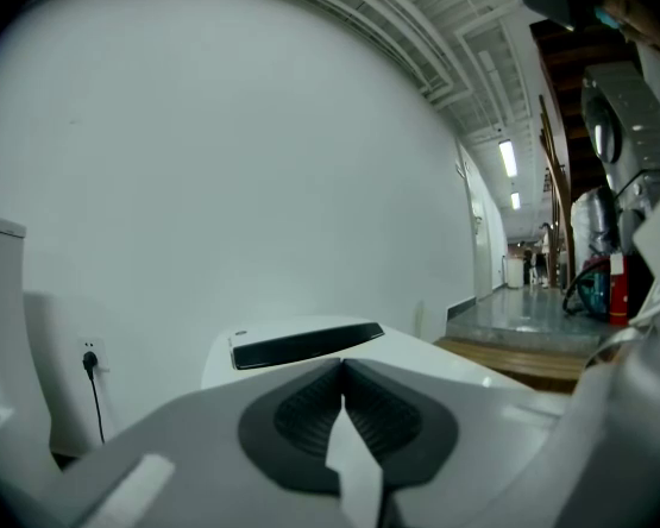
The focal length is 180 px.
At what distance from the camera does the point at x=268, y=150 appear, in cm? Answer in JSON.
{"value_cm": 49.3}
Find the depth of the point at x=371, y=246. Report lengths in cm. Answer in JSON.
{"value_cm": 70.6}
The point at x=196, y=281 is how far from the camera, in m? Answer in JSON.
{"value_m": 0.377}
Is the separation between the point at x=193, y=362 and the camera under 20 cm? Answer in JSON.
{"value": false}
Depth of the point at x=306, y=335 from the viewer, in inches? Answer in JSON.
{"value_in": 11.8}
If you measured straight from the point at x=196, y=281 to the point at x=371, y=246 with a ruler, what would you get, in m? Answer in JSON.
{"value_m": 0.598}
